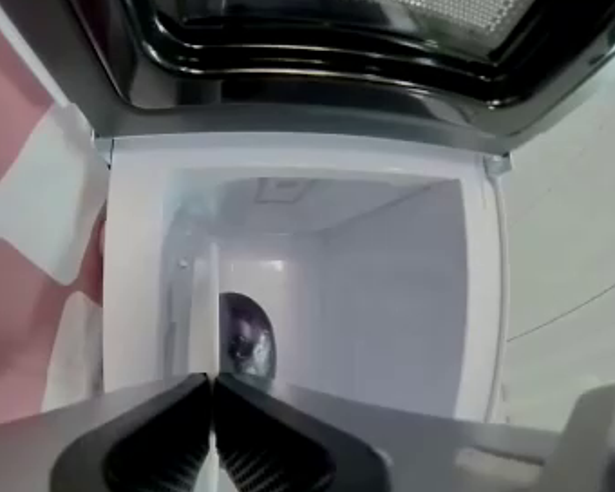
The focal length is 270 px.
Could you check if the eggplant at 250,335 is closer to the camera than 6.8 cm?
No.
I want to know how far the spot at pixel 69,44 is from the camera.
Roughly 5.4 cm.
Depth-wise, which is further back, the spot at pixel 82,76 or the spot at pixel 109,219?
The spot at pixel 109,219.
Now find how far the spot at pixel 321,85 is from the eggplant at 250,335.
Roughly 11.6 cm.
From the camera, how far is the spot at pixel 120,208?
Roughly 11.2 cm.
